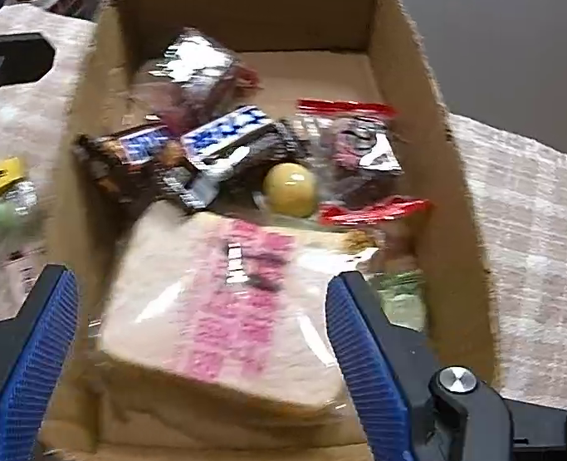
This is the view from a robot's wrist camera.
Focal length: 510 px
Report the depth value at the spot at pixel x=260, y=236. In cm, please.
21.9 cm from the camera.

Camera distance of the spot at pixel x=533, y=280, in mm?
Depth: 258 mm.

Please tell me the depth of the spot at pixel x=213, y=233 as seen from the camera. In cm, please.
Roughly 22.1 cm.

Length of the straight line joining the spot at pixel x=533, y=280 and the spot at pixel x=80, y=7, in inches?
33.4 in

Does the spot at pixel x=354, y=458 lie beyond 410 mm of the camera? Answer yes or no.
No

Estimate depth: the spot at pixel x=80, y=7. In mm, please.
798 mm, roughly.

